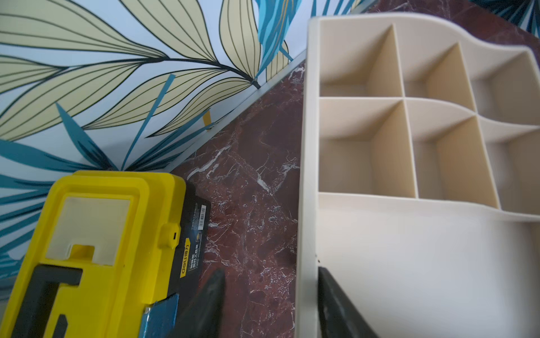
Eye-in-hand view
[INFO] fingertip-to-small yellow label lateral offset: Left 131 millimetres
[INFO] remaining stroke from fingertips to the small yellow label: 160 millimetres
